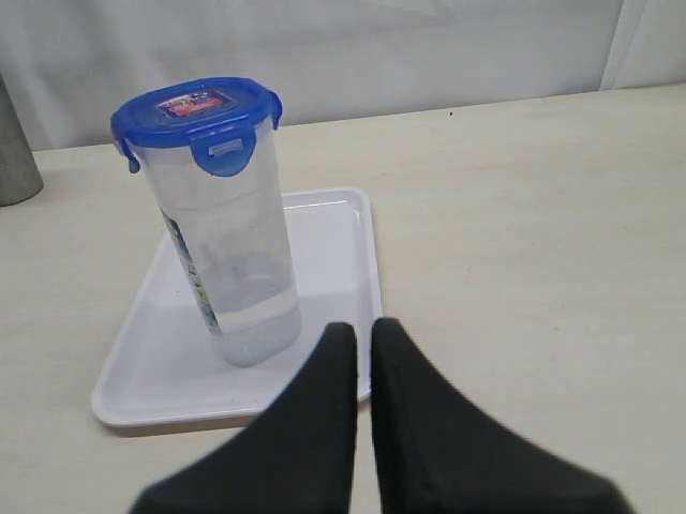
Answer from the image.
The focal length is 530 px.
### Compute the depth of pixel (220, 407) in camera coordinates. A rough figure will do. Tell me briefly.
About 34 centimetres from the camera.

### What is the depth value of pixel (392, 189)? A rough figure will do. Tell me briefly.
Depth: 56 centimetres.

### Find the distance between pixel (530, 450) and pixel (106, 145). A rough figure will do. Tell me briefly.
79 centimetres or so.

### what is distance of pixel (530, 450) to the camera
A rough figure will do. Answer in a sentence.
I'd say 6 centimetres.

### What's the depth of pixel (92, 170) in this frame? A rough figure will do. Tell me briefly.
68 centimetres or so.

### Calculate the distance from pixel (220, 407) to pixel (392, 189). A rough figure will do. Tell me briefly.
Best guess: 30 centimetres.

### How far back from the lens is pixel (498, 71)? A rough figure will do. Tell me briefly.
Around 70 centimetres.

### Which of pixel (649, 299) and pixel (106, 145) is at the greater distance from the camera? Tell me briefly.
Probably pixel (106, 145).

